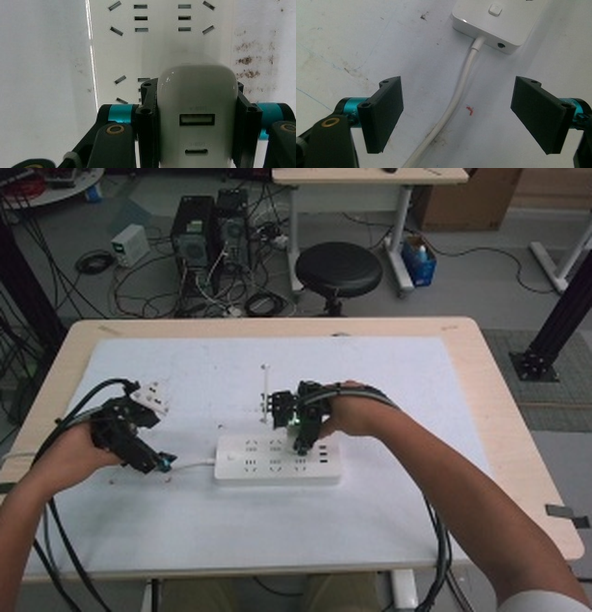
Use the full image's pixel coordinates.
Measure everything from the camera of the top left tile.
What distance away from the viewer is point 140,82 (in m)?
0.13

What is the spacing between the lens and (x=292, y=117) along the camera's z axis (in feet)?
0.26

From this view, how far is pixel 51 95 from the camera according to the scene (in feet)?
0.53

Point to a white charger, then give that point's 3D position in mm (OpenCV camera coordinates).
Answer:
(197,129), at (21, 19, 86)

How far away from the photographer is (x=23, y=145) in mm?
169

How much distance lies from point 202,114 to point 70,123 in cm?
11.6

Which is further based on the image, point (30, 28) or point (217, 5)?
point (30, 28)

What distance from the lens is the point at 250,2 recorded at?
146 mm

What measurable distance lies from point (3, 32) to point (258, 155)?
0.22 metres

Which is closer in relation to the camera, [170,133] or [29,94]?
[170,133]

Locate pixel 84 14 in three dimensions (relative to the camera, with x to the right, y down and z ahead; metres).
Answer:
(-0.043, -0.047, 0.150)

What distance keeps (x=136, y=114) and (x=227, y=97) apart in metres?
0.04

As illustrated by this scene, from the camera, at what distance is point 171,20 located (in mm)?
123

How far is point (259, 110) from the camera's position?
76mm

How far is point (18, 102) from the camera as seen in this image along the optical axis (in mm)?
163

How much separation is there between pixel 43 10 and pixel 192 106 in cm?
12.4

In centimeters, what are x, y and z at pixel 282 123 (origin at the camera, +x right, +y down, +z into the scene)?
(4.8, 1.4, 7.0)
